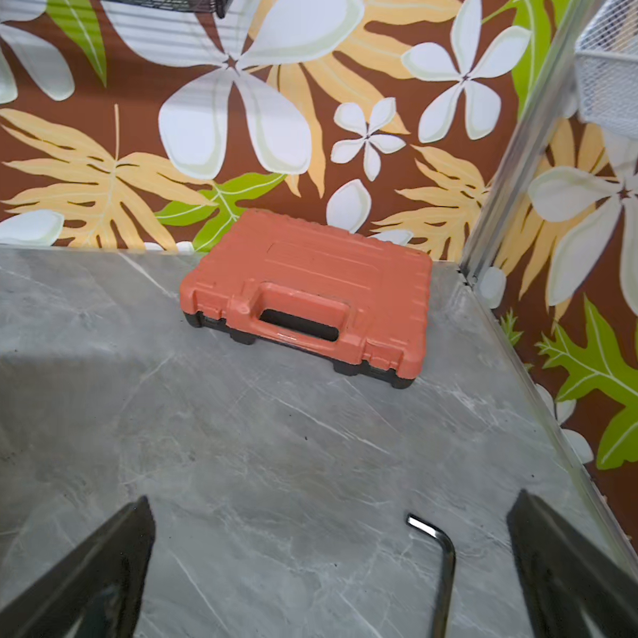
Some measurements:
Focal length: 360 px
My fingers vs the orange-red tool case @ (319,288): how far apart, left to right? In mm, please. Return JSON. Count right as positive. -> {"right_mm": -6}
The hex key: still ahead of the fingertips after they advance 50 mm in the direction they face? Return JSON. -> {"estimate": true}
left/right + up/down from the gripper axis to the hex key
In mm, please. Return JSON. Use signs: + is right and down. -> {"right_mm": 86, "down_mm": 199}
